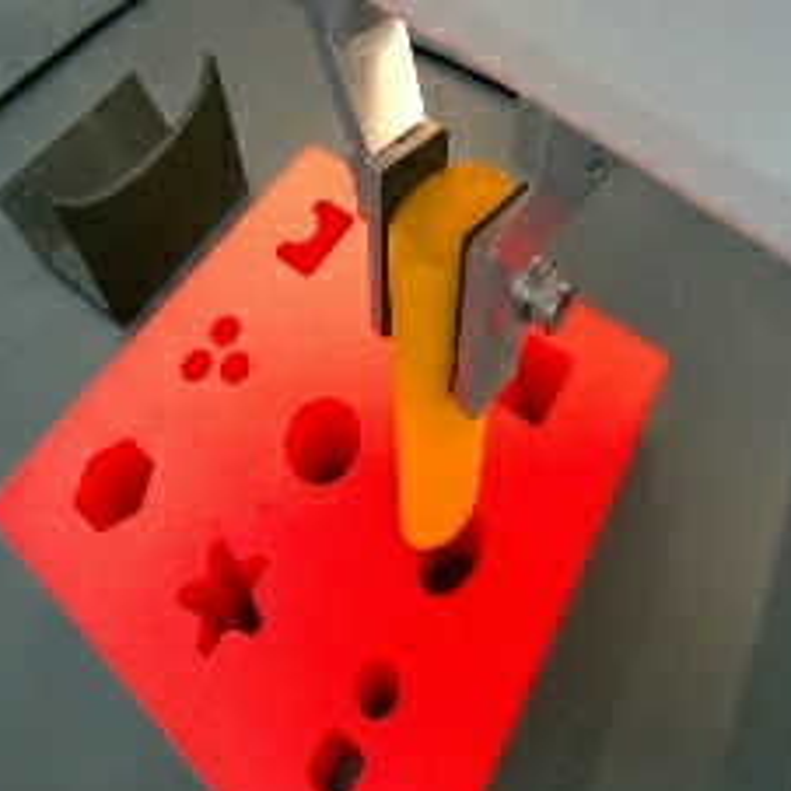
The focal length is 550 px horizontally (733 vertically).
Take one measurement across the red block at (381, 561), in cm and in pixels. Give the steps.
Real span ≈ 22.8 cm
Edges: (91, 391), (541, 655)
Span in the image = √((541 - 91)² + (655 - 391)²) = 522 px
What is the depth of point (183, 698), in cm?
20.7
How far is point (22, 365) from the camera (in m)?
0.341
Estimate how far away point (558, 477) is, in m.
0.238
